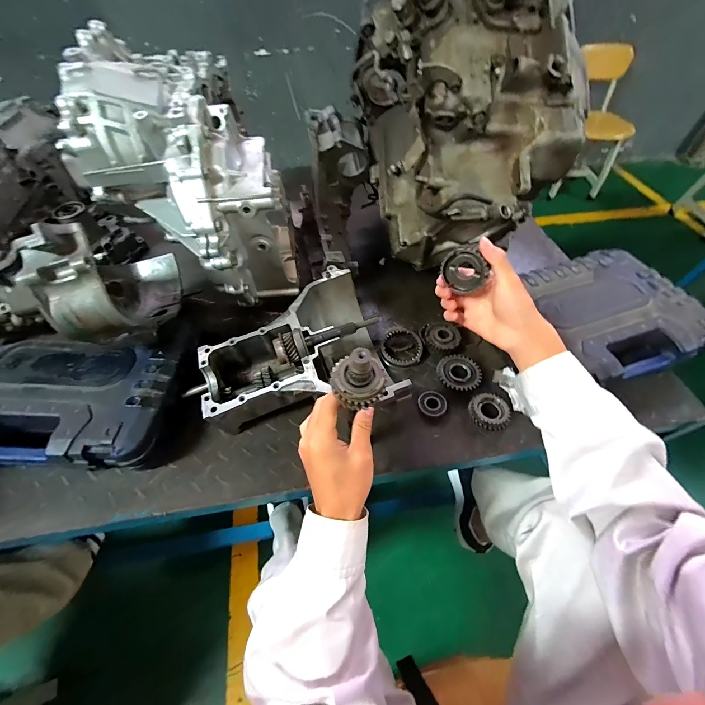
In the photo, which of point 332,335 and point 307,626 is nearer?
point 307,626

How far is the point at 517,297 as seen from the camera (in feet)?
1.245

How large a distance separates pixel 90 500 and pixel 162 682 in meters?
0.975

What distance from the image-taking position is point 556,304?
614 mm

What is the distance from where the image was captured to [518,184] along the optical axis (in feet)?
1.832

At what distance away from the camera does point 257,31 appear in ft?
5.662

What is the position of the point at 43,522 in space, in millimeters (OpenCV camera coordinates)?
(-448, 247, 465)

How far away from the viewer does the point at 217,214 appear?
1.563 feet

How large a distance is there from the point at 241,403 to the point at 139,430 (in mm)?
160

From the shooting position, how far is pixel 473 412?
533 millimetres

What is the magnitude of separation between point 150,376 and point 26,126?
80.4 centimetres

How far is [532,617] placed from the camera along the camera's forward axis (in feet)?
1.468

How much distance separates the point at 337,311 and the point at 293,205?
41.8cm

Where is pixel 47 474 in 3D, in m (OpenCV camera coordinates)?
(-0.485, 0.194, 0.509)

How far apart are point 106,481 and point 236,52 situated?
2.260 meters

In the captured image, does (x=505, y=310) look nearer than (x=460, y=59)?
Yes

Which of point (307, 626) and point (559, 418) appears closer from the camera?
point (307, 626)

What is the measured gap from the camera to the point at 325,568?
32.0cm

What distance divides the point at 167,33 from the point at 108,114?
1.836m

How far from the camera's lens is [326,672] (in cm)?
29.3

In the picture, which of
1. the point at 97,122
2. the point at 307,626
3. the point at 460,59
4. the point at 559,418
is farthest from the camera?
the point at 460,59

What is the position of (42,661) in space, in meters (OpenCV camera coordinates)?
(-0.777, 0.772, 0.802)

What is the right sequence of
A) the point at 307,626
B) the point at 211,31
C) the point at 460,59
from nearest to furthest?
the point at 307,626
the point at 460,59
the point at 211,31
